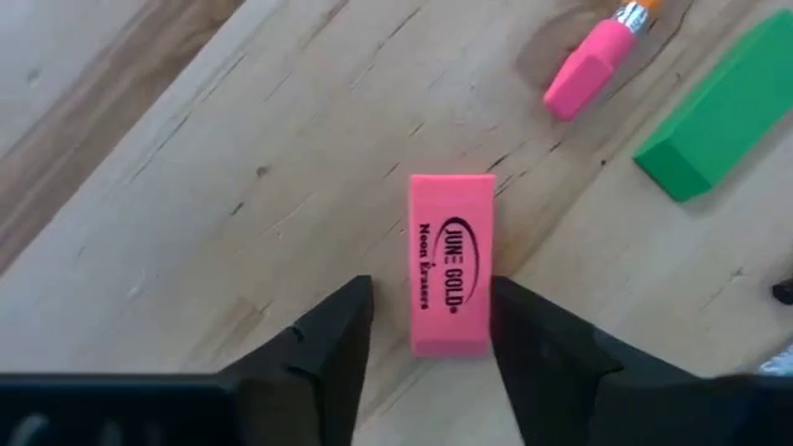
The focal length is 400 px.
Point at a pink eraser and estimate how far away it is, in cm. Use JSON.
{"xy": [451, 263], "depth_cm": 9.8}
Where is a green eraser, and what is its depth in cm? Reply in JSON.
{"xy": [719, 118], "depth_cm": 9.9}
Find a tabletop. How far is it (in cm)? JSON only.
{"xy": [210, 186], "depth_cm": 10.0}
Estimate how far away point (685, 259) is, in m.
0.109
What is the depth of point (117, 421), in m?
0.036
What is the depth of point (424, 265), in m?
0.098
